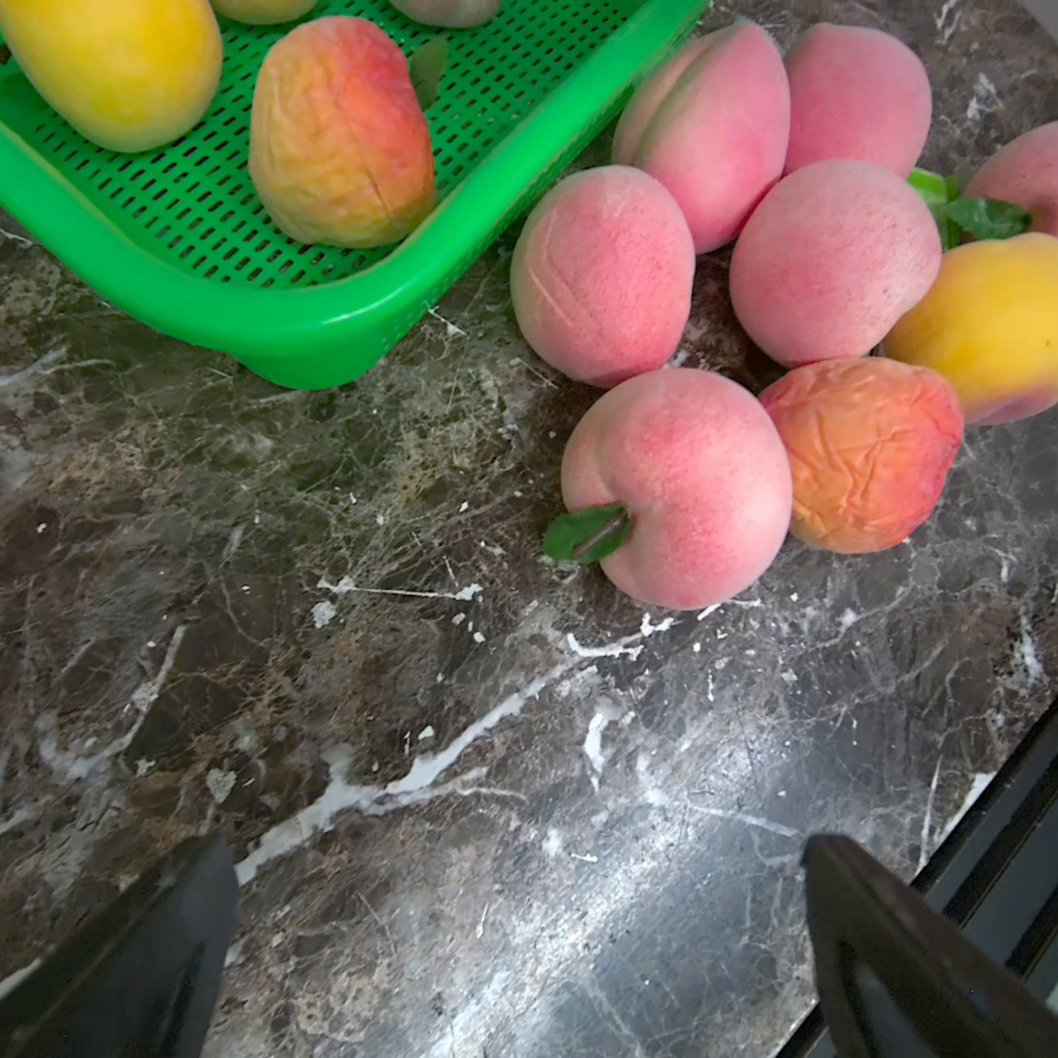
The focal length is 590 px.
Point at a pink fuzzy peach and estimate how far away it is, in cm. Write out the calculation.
Pixel: (600, 270)
Endpoints: (511, 265), (692, 285)
Apparent size = sqrt((692 - 511)**2 + (285 - 265)**2) = 182 px
Actual size ~ 7.0 cm
Depth = focal length * actual size / apparent size = 590 * 7.0 / 182 = 22.7 cm
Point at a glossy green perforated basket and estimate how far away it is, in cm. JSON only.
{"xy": [153, 222], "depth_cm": 25.1}
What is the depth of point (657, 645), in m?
0.248
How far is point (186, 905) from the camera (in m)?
0.081
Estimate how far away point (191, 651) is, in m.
0.215
